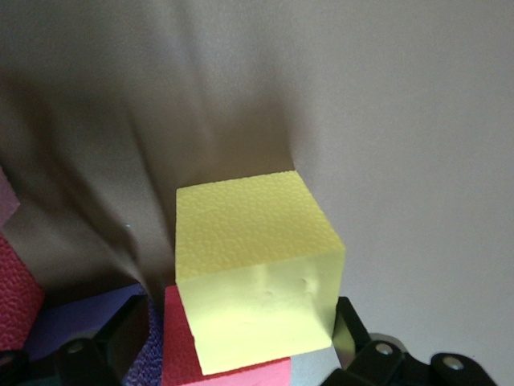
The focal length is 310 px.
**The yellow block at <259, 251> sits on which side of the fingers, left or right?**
right

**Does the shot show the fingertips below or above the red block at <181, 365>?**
Above

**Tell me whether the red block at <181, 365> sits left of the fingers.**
Yes

